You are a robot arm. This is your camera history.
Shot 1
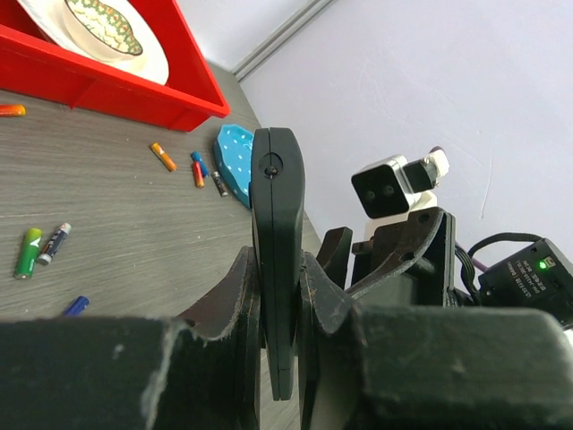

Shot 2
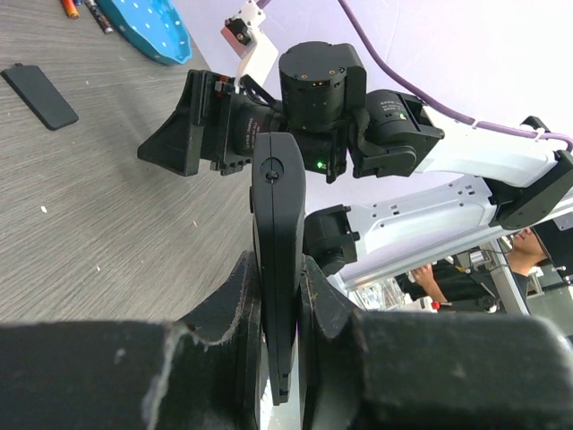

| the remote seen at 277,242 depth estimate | 0.092 m. |
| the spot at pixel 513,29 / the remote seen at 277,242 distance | 0.776 m. |
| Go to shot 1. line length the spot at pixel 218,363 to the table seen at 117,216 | 0.364 m. |
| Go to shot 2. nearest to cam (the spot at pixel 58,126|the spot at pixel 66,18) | The spot at pixel 58,126. |
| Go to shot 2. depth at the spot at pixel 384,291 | 1.101 m. |
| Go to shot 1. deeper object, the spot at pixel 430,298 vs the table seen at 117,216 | The table seen at 117,216. |
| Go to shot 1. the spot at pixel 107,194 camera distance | 0.372 m. |
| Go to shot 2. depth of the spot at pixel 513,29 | 0.641 m. |
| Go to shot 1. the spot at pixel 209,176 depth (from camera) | 0.547 m. |
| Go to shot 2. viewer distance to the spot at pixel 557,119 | 0.690 m. |
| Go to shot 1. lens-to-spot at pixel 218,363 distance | 0.048 m. |
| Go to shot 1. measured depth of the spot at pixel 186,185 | 0.489 m. |
